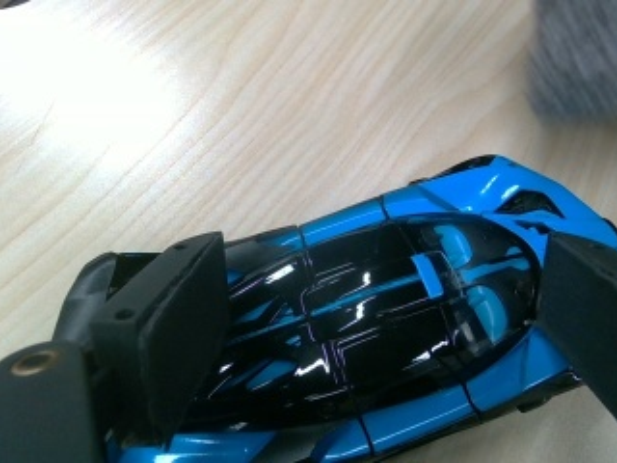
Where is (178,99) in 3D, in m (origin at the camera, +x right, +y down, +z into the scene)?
(-0.055, -0.056, 0.182)

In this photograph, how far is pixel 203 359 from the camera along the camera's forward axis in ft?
0.253

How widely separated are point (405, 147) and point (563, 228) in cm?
7.1

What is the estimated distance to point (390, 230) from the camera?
0.108 metres

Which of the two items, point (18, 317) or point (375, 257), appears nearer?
point (375, 257)

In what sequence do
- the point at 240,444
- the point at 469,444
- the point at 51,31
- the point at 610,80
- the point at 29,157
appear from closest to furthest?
the point at 240,444
the point at 469,444
the point at 610,80
the point at 29,157
the point at 51,31

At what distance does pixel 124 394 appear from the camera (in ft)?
0.204

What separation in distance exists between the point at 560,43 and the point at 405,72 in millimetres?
58

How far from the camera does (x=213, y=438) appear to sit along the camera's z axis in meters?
0.081

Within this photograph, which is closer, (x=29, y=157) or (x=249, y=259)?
(x=249, y=259)

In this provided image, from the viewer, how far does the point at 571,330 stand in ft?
0.247

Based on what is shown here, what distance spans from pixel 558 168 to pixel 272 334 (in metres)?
0.118

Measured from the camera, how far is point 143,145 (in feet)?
0.565

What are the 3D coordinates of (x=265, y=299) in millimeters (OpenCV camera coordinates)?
(-9, 15, 92)

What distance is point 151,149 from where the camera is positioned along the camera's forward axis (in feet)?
0.560

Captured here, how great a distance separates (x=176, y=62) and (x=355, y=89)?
0.084 m

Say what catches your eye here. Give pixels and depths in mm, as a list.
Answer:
- blue toy car [398,319]: 91 mm

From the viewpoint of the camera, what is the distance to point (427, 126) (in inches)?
6.24
